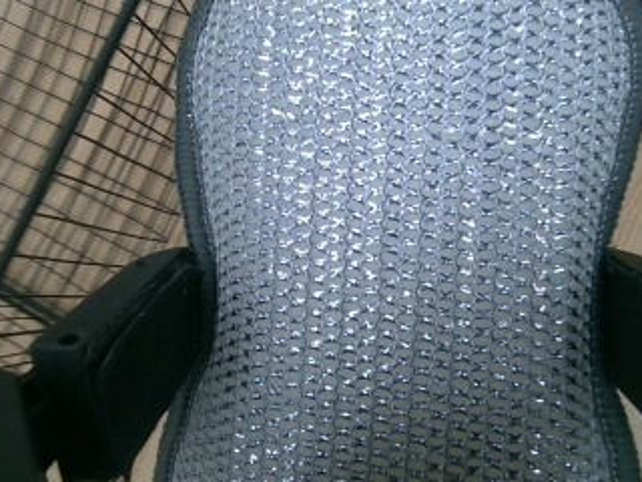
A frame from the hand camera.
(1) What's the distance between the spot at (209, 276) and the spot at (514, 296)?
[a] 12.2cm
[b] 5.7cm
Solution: b
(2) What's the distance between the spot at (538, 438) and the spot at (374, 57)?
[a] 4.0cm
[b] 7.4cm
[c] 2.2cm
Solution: b
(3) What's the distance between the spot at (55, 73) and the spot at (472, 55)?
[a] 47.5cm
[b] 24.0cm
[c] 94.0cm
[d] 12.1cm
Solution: b
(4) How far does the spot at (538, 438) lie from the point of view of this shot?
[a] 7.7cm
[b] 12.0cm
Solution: a
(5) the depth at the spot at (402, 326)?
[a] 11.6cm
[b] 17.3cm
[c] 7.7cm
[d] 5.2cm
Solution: c
